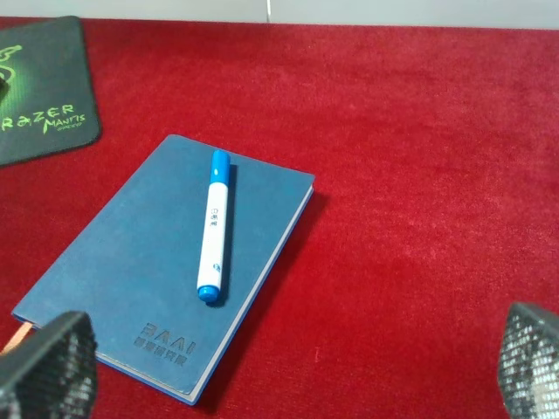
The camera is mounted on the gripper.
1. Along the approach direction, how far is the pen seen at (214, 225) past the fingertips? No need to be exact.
11 inches.
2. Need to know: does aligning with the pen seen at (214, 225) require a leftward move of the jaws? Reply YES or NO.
YES.
